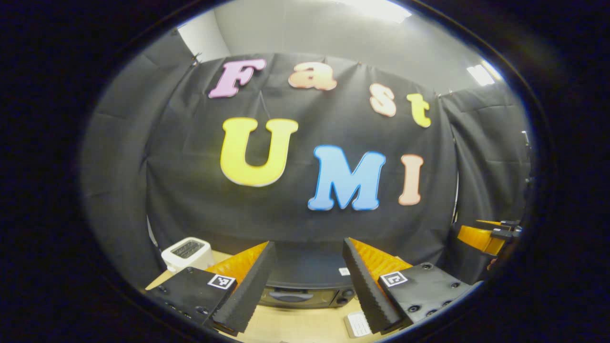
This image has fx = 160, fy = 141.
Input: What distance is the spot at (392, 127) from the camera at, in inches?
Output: 28.7
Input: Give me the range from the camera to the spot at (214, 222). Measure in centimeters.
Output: 62.4
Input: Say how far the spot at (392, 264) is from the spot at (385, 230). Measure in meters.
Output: 0.795
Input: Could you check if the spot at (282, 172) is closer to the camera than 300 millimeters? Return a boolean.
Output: false
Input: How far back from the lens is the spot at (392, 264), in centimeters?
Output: 7.7
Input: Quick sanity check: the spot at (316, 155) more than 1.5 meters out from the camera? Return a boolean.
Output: false
